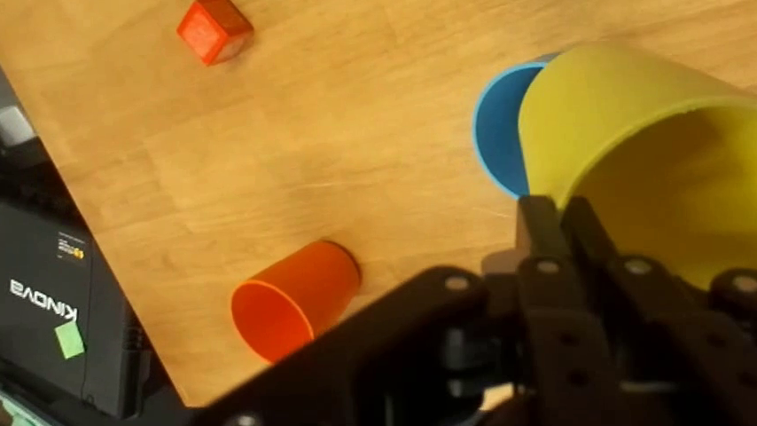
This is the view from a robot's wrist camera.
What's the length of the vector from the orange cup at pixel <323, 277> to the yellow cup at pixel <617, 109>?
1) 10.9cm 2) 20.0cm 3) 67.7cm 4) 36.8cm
4
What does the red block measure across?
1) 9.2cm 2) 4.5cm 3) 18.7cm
2
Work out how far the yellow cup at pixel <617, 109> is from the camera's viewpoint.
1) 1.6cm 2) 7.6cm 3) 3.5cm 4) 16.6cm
4
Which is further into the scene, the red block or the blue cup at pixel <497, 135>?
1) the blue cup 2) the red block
2
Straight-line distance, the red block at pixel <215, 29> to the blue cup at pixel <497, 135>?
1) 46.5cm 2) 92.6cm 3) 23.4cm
3
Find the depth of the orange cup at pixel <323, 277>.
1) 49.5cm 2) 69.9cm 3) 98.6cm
1
